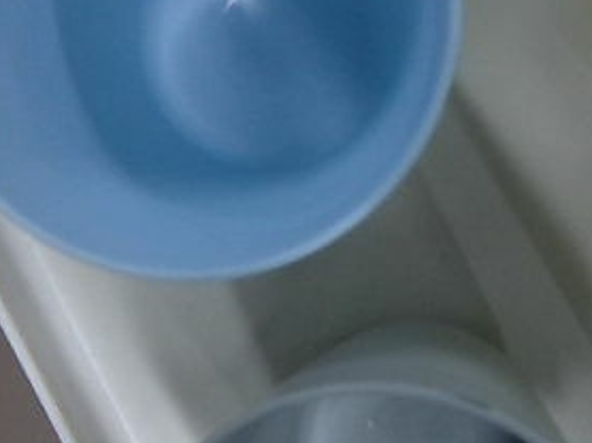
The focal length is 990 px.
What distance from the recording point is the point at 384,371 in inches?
6.17

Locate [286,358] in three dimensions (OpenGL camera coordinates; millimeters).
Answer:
(-2, -31, -225)

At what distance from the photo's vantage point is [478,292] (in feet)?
0.716

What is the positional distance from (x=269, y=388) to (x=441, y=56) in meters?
0.113

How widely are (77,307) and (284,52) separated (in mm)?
74

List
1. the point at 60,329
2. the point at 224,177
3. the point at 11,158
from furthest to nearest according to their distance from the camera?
1. the point at 60,329
2. the point at 224,177
3. the point at 11,158

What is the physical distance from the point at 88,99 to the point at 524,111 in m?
0.092

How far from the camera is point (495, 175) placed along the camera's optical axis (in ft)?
0.706

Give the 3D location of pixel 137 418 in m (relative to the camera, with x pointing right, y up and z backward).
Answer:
(-0.035, -0.045, -0.231)

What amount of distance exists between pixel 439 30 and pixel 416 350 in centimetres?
6.5

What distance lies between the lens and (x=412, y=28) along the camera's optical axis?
0.165 m

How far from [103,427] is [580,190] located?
0.120m

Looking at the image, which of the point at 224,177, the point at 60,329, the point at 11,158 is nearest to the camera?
the point at 11,158

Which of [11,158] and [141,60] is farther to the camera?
[141,60]

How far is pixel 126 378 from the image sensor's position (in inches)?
9.05

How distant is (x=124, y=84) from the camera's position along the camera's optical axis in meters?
0.201

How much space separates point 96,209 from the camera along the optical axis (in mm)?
157

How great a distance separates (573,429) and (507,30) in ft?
0.299

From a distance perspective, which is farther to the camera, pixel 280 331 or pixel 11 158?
pixel 280 331

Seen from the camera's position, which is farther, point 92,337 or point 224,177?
point 92,337

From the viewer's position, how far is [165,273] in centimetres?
14.1

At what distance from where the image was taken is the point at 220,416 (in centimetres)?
22.8

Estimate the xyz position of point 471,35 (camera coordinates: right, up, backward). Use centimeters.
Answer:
(3.8, 4.1, -21.2)
